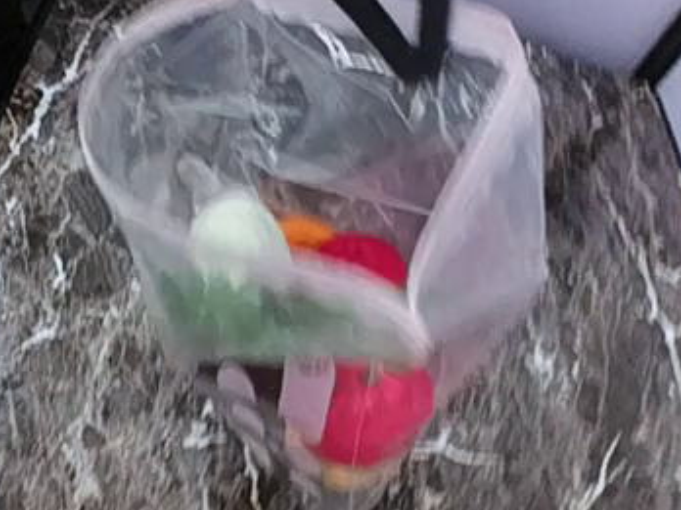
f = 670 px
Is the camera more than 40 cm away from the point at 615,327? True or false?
true

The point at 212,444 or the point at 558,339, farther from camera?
the point at 558,339

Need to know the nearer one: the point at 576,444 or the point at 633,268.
the point at 576,444

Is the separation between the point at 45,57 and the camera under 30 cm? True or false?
false

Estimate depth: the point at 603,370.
54.1 cm

